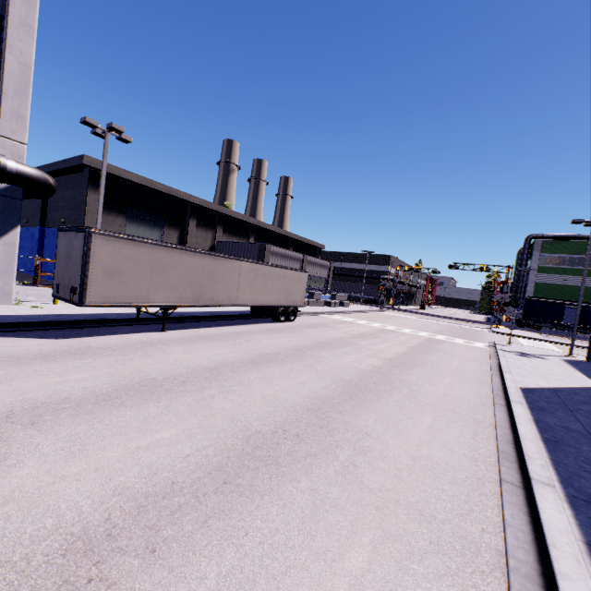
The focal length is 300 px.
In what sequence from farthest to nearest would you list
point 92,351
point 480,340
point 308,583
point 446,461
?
1. point 480,340
2. point 92,351
3. point 446,461
4. point 308,583

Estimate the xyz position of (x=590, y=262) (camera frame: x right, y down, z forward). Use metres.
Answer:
(45.65, -5.07, 45.72)

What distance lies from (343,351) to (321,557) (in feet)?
37.3

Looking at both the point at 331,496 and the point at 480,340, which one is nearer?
the point at 331,496

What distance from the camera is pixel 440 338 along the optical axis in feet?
79.9

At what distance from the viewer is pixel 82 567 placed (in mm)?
2967

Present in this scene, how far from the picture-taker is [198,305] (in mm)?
14727

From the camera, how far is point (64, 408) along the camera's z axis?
590 centimetres

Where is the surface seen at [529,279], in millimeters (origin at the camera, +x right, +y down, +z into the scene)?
(39139, -2702, 49406)

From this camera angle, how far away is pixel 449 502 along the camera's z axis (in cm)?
463

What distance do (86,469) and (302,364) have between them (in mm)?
7759

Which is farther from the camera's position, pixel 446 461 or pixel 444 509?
pixel 446 461

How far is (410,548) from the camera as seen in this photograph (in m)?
3.71

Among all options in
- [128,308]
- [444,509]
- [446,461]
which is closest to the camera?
[444,509]

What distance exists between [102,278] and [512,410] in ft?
46.5

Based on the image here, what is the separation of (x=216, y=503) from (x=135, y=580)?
3.95ft

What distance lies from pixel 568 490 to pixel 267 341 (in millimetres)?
11394

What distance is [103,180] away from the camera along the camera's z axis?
1662cm

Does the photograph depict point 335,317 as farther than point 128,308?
Yes

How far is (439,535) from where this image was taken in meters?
3.97

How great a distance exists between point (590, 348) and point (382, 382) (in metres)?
19.7

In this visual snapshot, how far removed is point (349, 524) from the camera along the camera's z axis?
3.96 metres

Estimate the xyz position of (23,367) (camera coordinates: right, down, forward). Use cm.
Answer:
(-704, 185, 764)
